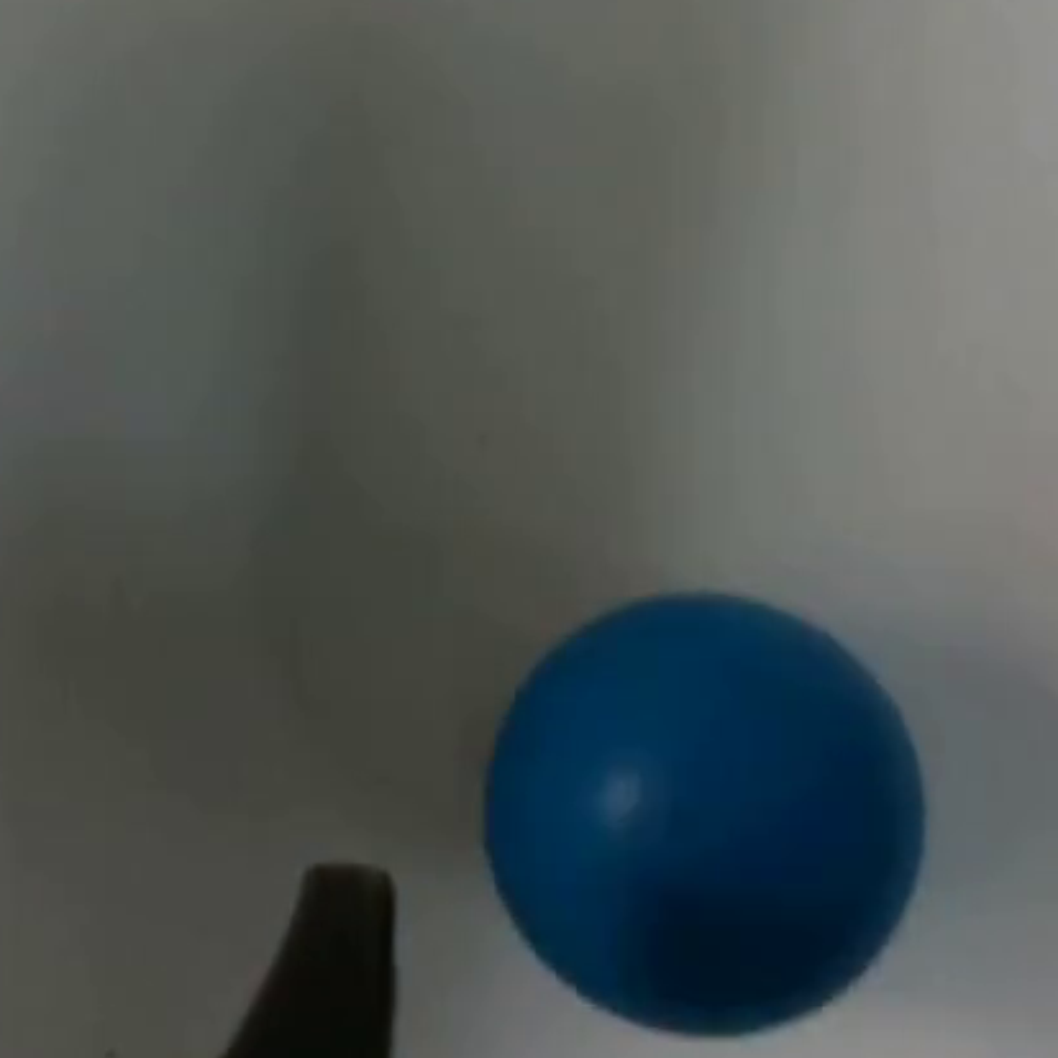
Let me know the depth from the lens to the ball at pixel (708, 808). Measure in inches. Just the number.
5.9
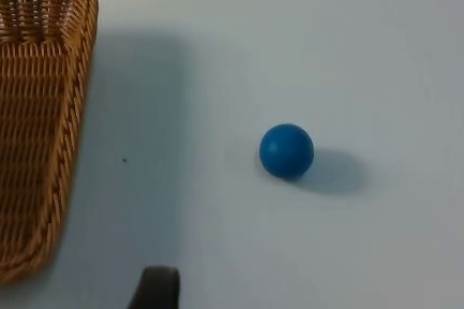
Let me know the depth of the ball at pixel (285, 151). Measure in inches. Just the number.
19.7
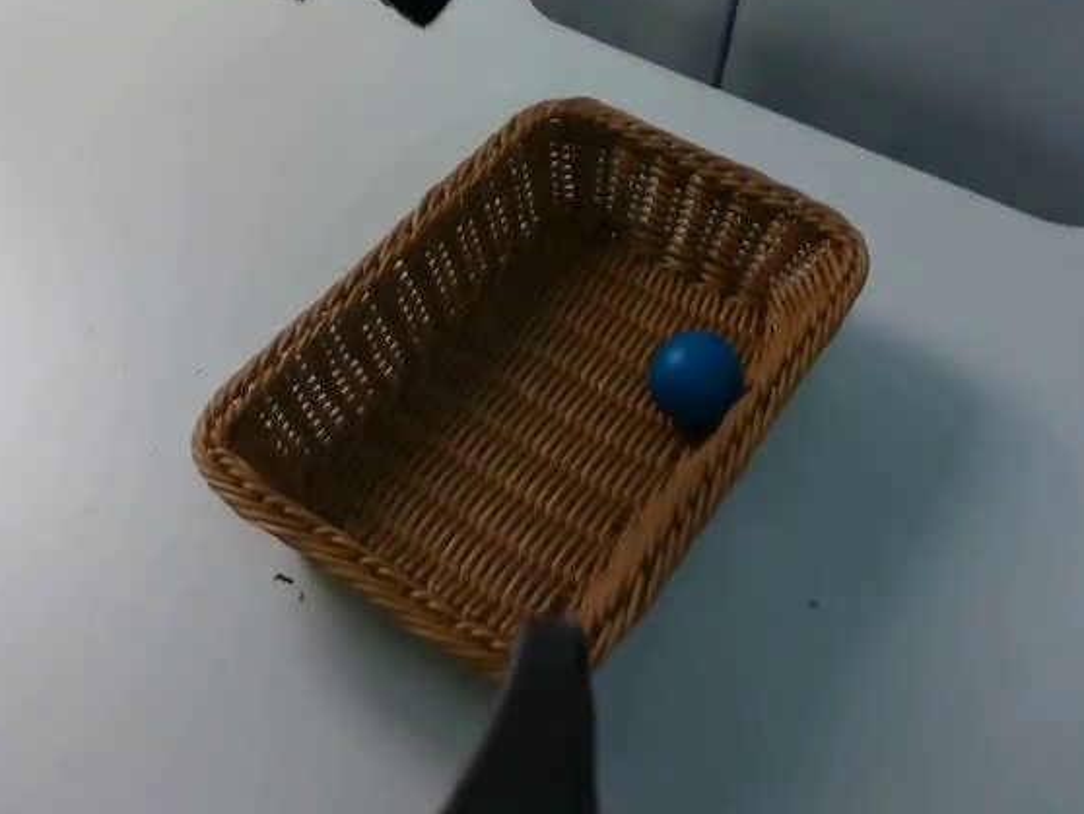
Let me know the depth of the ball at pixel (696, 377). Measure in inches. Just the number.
20.9
